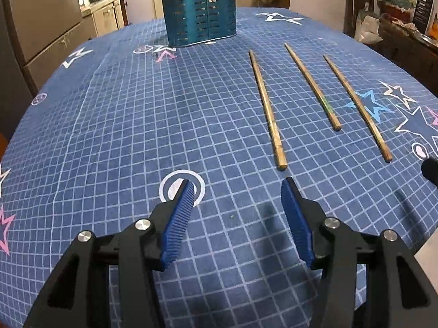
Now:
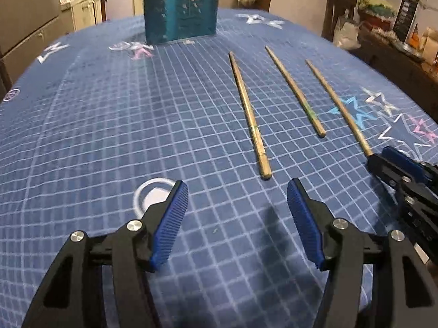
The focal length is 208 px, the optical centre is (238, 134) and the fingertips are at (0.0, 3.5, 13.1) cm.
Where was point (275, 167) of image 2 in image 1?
[290, 158]
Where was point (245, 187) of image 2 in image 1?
[262, 177]
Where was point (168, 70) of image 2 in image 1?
[191, 71]
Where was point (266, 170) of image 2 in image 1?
[282, 162]
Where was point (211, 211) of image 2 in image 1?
[230, 199]
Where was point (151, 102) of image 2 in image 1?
[175, 101]
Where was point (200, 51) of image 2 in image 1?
[221, 50]
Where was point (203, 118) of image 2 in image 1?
[224, 114]
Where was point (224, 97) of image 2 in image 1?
[245, 95]
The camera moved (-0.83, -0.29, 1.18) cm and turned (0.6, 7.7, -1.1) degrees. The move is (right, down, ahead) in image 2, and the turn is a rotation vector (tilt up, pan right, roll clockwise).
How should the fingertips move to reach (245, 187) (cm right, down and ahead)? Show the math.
Same point in image 1: (262, 177)
Lens distortion: small
Without the rotation = (262, 177) rotated by (-0.6, -7.7, 1.1) degrees = (233, 179)
Parallax in x = 233 − 245 = -12 px
Pixels from centre = 233 − 238 = -5 px
Depth = (focal length × move right − pixels from centre × move ahead) / parallax = (208 × (-0.83) − (-5) × 1.18) / (-12) = (-172.64 − (-5.9)) / (-12) = -166.74 / (-12) = 13.9 cm
Right of the camera = (x − centre x) × depth / focal length = (245 − 238) × 13.9 / 208 = 0.5 cm
Down from the camera = (y − centre y) × depth / focal length = (187 − 134) × 13.9 / 208 = 3.5 cm
Offset = (right, down, depth) − fingertips = (0.5, 3.5, 13.9) − (0.0, 3.5, 13.1) = (0.5, 0.0, 0.8) cm
Is that point where the fingertips would close? maybe
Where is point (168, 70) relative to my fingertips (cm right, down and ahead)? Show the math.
Same point in image 1: (191, 71)
Lens distortion: small
Without the rotation = (191, 71) rotated by (-0.6, -7.7, 1.1) degrees = (162, 70)
Parallax in x = 162 − 168 = -6 px, too small to triangulate
Depth by eye ≈ 25.7 cm
Right of the camera ≈ -9.3 cm
Down from the camera ≈ -8.5 cm
Offset = (right, down, depth) − fingertips = (-9.3, -8.5, 25.7) − (0.0, 3.5, 13.1) = (-9.3, -12.0, 12.6) cm
Is that point where the fingertips would close? no
